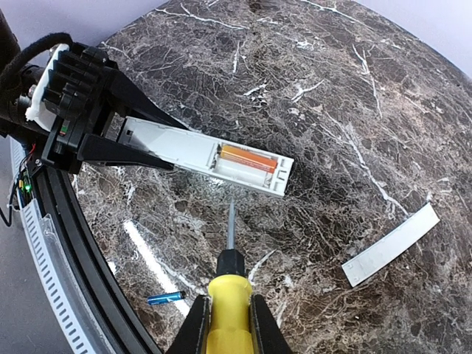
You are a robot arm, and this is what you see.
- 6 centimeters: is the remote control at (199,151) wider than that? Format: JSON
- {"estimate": false}
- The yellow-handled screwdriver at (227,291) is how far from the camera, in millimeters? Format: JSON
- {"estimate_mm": 93}
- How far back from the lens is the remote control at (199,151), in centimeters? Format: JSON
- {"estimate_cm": 19.4}
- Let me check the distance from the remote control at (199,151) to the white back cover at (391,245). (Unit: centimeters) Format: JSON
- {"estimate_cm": 24.1}
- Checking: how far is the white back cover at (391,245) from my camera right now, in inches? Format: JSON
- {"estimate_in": 9.7}
